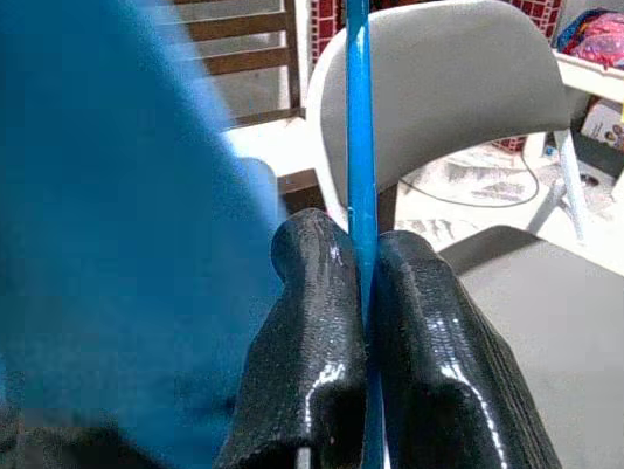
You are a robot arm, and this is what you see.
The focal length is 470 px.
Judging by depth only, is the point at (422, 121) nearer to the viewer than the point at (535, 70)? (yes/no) yes
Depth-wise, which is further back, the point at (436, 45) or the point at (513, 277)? point at (513, 277)
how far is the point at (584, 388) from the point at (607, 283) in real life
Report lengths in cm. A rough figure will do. 22
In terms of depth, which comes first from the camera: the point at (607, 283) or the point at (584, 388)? point at (584, 388)
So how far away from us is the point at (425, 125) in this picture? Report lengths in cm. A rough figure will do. 59
